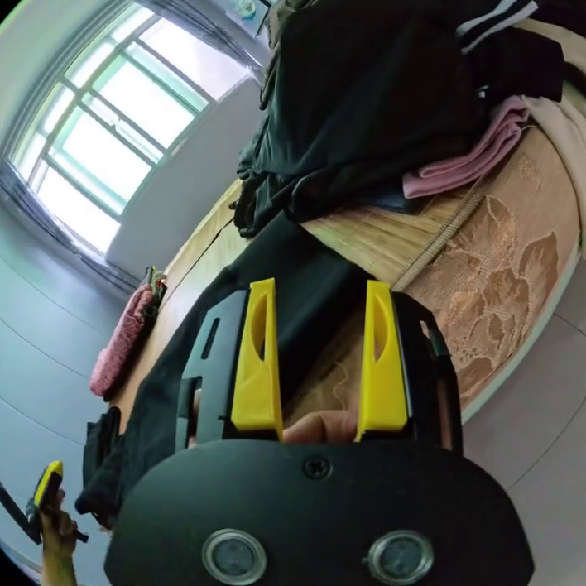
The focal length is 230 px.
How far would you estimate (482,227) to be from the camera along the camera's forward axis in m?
0.152

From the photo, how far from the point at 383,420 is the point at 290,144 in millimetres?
321

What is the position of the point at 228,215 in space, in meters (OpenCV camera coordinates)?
(-0.252, -0.291, 0.842)

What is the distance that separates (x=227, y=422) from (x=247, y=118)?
2391 millimetres

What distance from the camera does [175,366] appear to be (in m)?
0.292

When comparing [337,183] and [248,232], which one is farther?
[248,232]

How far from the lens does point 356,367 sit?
17.2 centimetres

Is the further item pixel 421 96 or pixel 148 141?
pixel 148 141

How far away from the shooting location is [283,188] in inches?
14.37

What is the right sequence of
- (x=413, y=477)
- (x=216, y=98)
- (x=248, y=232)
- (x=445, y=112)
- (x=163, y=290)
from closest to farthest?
(x=413, y=477) → (x=445, y=112) → (x=248, y=232) → (x=163, y=290) → (x=216, y=98)

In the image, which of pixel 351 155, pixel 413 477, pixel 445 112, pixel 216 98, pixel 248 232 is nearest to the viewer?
pixel 413 477

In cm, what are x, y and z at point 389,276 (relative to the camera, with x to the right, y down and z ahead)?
(8.1, -1.4, 18.4)

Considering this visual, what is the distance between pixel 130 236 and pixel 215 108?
1440 millimetres

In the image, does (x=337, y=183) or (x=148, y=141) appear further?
(x=148, y=141)

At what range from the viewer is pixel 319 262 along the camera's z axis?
0.221 meters

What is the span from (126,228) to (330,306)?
2523mm

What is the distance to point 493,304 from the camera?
0.152 m

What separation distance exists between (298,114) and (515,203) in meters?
0.251

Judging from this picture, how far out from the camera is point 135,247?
2036mm

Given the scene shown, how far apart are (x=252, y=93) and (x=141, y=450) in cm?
247.8

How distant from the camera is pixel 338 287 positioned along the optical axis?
187 mm

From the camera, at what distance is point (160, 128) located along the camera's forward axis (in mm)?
1687

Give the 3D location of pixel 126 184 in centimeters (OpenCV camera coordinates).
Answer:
(-168.0, -104.1, 183.8)
